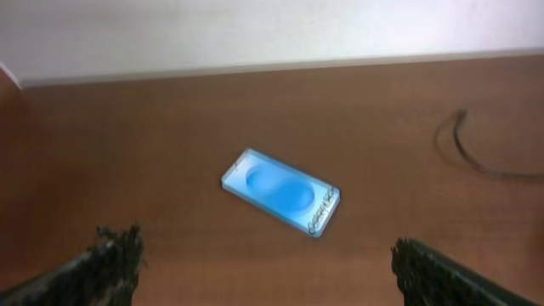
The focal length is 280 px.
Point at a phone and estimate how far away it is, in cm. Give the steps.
Location: (282, 190)
Endpoints: (232, 164), (331, 215)
Apparent span = sqrt((331 - 232)**2 + (215 - 164)**2) = 111 px
Actual span ~ 16.2 cm
Distance from the camera = focal length * actual span / apparent span = 280 * 16.2 / 111 = 40.9 cm
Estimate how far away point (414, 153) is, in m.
0.423
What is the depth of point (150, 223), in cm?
36.6
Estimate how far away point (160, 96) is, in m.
0.562
